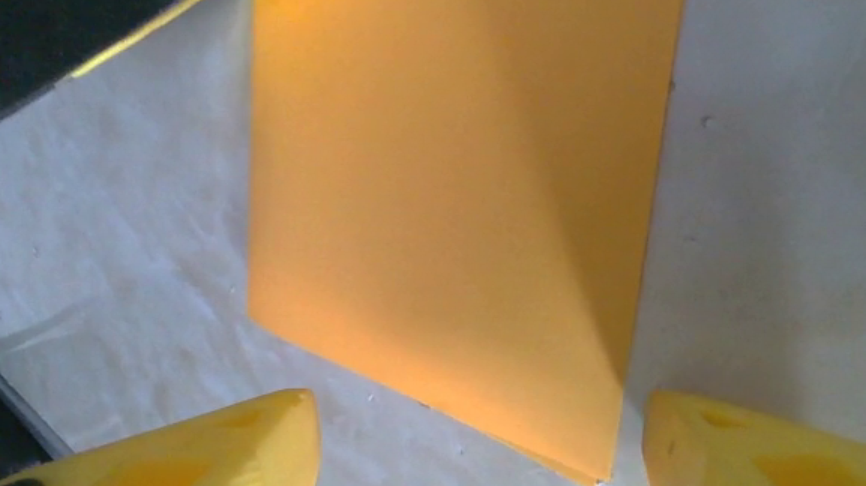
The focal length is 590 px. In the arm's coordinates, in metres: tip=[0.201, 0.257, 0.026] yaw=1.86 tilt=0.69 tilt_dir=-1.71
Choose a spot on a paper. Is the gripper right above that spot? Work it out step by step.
Paper: pixel (467, 33)
Spot straight below the gripper: (538, 378)
Offset right in the image ≈ -0.015 m
Offset up in the image ≈ 0.062 m
Image right, in the arm's axes = (cos(yaw), sin(yaw)) = (cos(1.86), sin(1.86)) = (-0.285, 0.958)
Image up, in the arm's axes = (-sin(yaw), cos(yaw)) = (-0.958, -0.285)
Move = offset right × image right + offset up × image up = -0.015 × (-0.285, 0.958) + 0.062 × (-0.958, -0.285) = (-0.055, -0.032) m
Target = tip + move = (0.201, 0.257) + (-0.055, -0.032) = (0.146, 0.225) m
Length of the move = √((-0.055)² + (-0.032)²) = 0.064 m
Lined up (within 0.02 m)? 0.064 ≥ 0.02, so no
